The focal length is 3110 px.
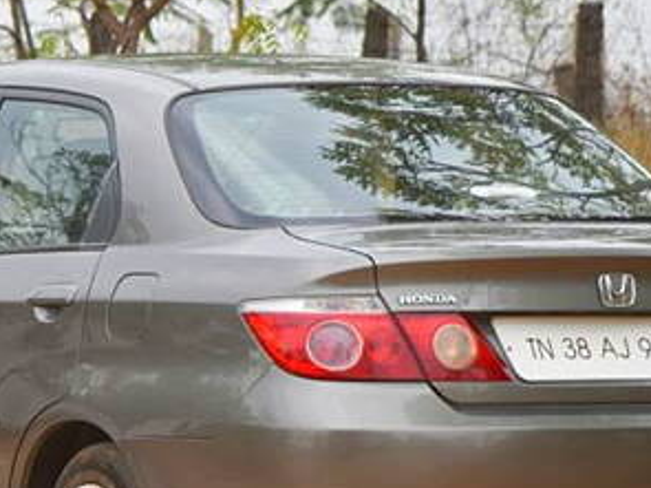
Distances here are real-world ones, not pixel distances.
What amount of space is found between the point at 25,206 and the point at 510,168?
135 centimetres

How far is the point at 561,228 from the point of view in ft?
25.8

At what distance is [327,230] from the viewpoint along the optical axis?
7.68 meters

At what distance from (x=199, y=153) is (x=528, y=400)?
1.21 m

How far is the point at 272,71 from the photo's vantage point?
8617 mm

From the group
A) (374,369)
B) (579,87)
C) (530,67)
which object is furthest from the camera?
(530,67)

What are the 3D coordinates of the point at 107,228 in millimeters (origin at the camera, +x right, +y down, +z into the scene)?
(-573, -41, 8140)

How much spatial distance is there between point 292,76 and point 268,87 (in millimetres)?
147

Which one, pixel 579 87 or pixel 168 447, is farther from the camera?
pixel 579 87

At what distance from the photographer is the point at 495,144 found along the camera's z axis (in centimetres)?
841

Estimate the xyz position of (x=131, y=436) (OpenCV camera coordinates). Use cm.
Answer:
(-48, 48, 774)

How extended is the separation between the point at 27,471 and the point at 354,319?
4.20ft

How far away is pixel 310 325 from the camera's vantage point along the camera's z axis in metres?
7.34

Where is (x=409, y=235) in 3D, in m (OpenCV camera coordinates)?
(0.21, -0.02, 7.63)

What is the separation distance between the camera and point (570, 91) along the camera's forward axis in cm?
2486

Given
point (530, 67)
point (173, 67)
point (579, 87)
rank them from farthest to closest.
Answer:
point (530, 67)
point (579, 87)
point (173, 67)

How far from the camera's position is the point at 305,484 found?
24.0ft

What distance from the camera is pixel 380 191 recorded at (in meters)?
8.01

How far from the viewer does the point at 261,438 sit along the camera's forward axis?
7356mm

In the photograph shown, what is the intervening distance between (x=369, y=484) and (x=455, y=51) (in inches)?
1144

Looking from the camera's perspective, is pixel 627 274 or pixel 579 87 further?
pixel 579 87

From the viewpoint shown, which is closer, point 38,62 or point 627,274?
point 627,274

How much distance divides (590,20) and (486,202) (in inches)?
650
